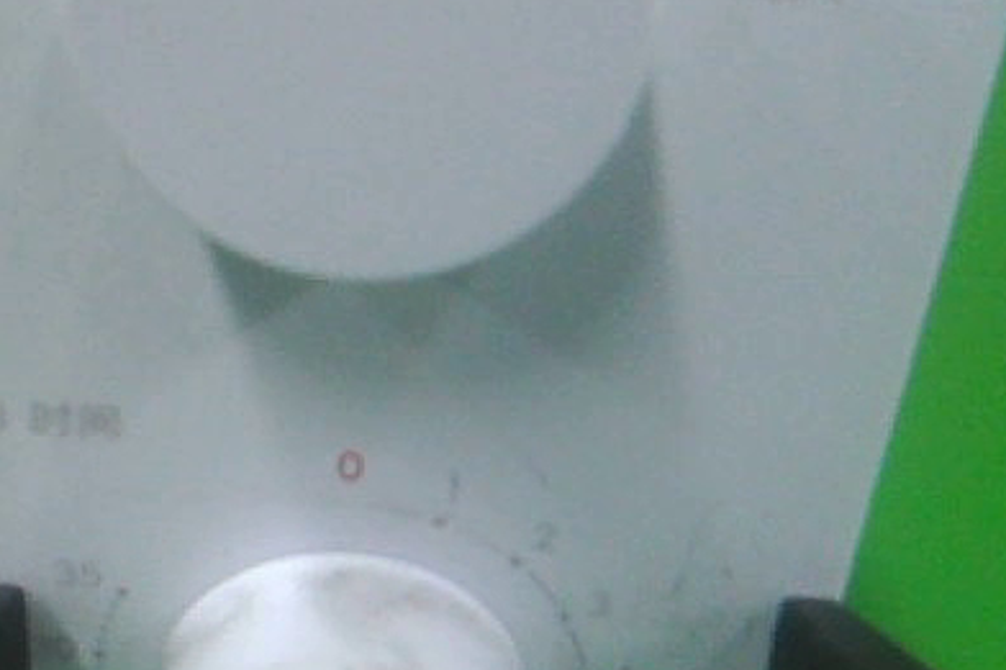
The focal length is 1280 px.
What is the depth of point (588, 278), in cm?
10.3
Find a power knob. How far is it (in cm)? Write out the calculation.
Pixel: (360, 3)
Edge pixels: (62, 29), (653, 29)
Size in pixels = 653 − 62 = 591 px
Physical size ≈ 3.5 cm
Depth = focal length × physical size / size in pixels = 1280 × 3.5 / 591 = 7.6 cm
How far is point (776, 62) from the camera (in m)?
0.10
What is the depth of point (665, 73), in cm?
9.5
